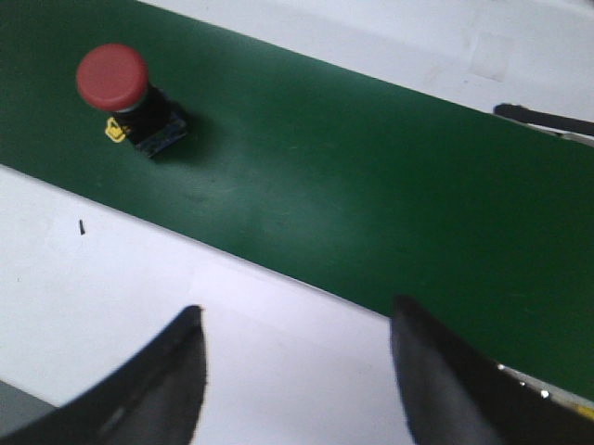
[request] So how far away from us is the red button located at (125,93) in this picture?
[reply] 23.3 centimeters
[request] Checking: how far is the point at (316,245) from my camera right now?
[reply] 29.7 centimeters
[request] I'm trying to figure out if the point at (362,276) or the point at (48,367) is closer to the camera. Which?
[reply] the point at (362,276)
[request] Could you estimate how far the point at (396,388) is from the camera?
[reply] 35.2 centimeters
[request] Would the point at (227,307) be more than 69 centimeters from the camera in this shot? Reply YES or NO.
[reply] NO
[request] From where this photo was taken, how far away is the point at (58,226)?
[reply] 37.4 centimeters
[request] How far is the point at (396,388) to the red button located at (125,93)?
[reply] 28.2 centimeters
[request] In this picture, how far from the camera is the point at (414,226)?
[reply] 29.5 centimeters
